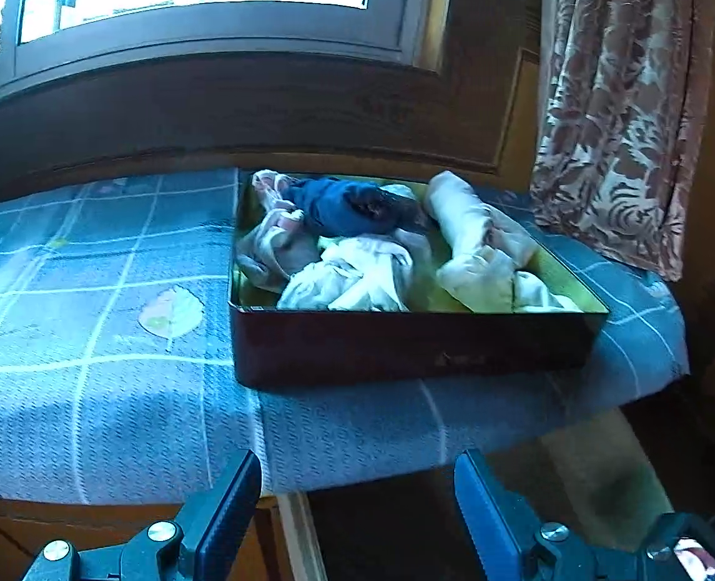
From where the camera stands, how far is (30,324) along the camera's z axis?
0.715 feet

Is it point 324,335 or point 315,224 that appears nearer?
point 324,335

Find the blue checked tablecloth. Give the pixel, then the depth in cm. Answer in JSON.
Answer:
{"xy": [52, 353], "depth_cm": 19.8}

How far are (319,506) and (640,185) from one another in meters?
0.60

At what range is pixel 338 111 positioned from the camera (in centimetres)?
53.6

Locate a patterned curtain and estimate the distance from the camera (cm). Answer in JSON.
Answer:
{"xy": [615, 103], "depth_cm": 42.4}

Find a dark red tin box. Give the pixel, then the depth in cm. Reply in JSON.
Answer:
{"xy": [416, 346], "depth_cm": 21.6}

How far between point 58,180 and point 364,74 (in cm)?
49.3

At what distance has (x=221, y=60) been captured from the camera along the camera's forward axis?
1.487ft

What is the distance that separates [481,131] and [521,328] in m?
0.48

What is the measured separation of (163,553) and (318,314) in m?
0.14

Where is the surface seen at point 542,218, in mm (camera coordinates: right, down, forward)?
(290, -122, 553)

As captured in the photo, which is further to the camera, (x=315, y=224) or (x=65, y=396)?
(x=315, y=224)

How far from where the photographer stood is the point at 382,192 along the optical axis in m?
0.25

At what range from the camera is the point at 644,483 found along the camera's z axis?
0.25 metres

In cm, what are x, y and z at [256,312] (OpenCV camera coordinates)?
(-4.9, 1.0, 18.5)

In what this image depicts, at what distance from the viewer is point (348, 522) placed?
300mm

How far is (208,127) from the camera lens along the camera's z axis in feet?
1.64

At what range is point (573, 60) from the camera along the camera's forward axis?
427mm

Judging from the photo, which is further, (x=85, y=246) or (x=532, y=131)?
(x=532, y=131)
